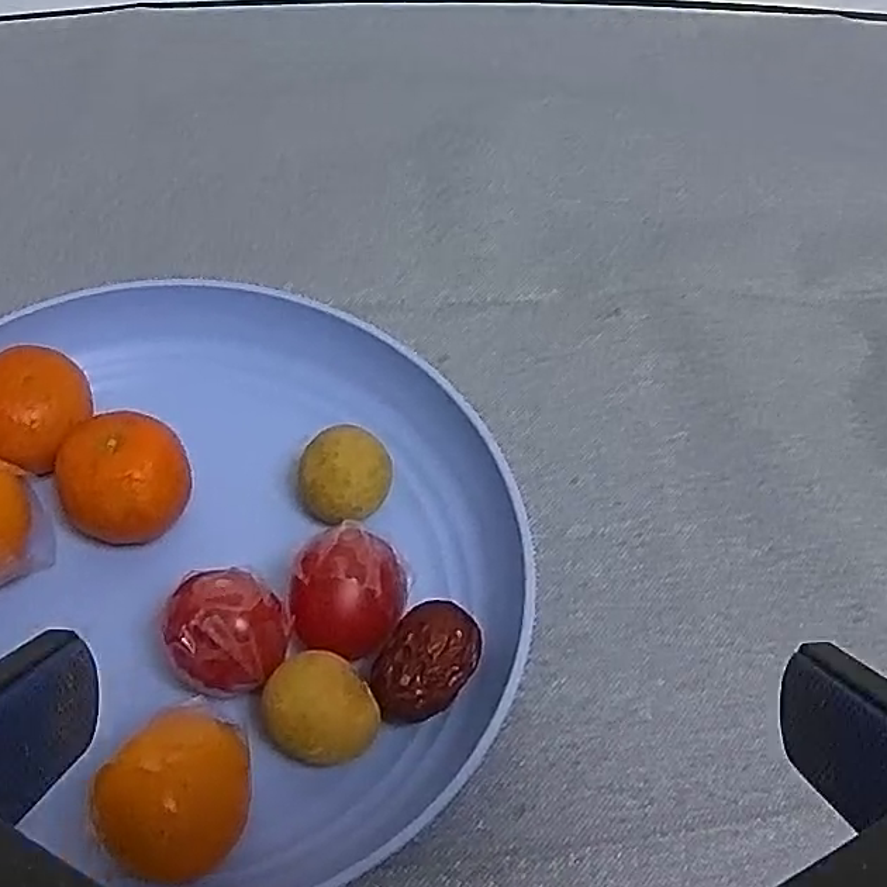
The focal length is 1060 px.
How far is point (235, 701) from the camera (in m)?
0.249
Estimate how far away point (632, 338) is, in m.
0.350
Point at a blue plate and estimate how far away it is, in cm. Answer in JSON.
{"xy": [251, 372], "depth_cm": 31.7}
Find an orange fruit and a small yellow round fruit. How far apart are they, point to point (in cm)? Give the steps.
Orange fruit: pixel (24, 397), depth ≈ 28.0 cm
Small yellow round fruit: pixel (321, 715), depth ≈ 23.6 cm
Gap across the image ≈ 11.6 cm
Depth gap = 28.0 − 23.6 = 4.4 cm
Total distance = √(gap across the image² + depth gap²) = √(11.6² + 4.4²) = 12.4 cm
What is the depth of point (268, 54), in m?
0.448
